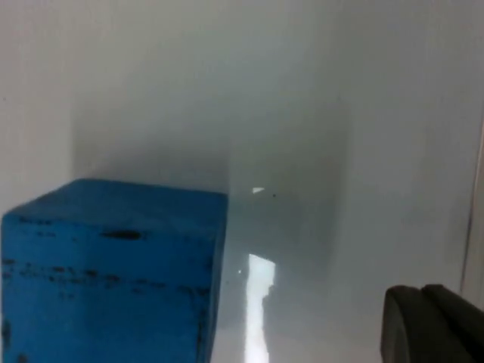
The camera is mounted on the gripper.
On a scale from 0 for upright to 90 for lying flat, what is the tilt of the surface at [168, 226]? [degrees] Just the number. 2
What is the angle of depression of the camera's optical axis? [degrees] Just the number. 81
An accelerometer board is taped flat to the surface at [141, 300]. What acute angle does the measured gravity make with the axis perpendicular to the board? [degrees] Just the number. 2
